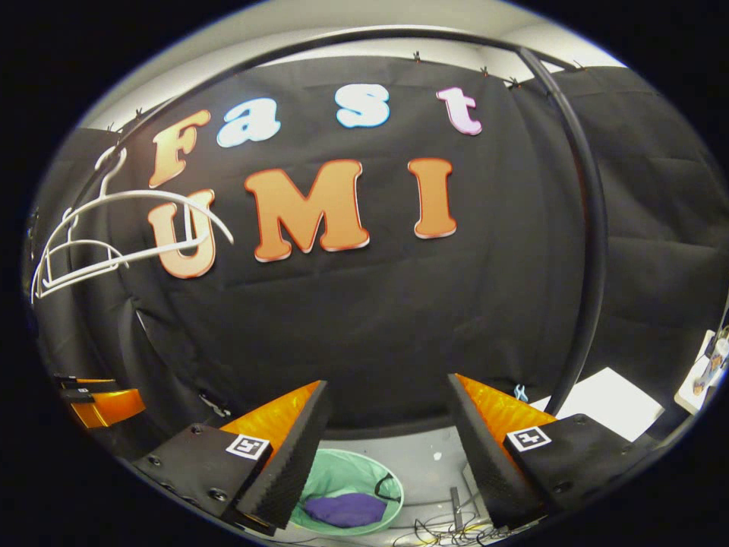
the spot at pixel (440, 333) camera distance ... 86.1 cm.
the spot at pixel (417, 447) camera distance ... 99.7 cm.
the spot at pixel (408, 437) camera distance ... 108.5 cm.
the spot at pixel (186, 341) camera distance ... 75.2 cm.
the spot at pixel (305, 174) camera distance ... 70.7 cm.
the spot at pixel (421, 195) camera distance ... 75.4 cm.
